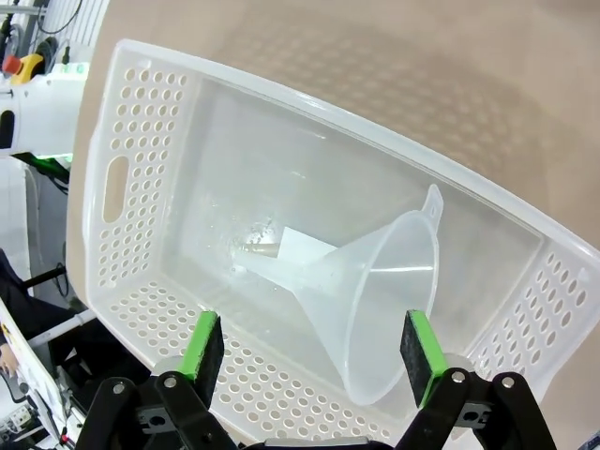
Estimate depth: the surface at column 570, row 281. The depth is 12.6cm.
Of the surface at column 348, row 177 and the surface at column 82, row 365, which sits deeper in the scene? the surface at column 82, row 365
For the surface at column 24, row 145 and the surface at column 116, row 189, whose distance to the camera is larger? My answer is the surface at column 24, row 145.
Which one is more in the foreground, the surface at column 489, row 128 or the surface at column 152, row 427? The surface at column 152, row 427 sits closer.
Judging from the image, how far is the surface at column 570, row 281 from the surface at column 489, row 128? Best guess: 9.4cm.
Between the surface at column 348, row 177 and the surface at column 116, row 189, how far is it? It's about 17.2cm.
